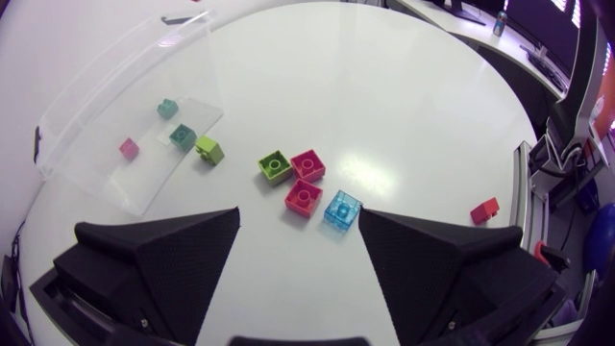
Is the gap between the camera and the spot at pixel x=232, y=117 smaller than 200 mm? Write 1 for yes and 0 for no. 0
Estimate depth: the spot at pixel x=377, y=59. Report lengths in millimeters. Approximately 435 mm.
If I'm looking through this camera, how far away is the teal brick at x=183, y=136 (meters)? Approximately 0.283 m.
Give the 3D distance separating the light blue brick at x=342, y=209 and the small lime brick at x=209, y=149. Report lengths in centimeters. Approximately 18.2 cm.
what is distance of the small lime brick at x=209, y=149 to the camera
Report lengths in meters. Approximately 0.269 m.
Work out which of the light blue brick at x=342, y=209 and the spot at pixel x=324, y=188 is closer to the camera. The light blue brick at x=342, y=209.
